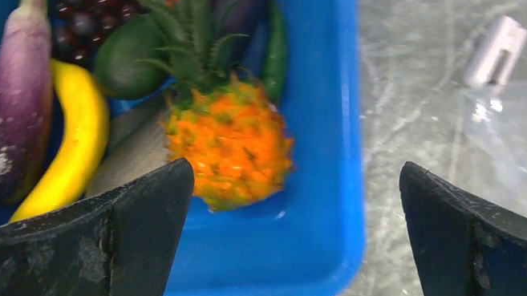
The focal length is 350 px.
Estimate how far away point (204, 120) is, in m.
0.254
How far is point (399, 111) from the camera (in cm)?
40.3
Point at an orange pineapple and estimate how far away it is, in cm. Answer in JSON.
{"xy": [225, 126], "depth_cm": 25.3}
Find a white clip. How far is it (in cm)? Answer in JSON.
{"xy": [490, 66], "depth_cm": 40.8}
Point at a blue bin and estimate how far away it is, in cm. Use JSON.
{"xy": [268, 257], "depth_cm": 27.7}
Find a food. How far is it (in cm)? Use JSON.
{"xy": [13, 129], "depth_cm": 25.4}
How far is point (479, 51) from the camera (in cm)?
43.1
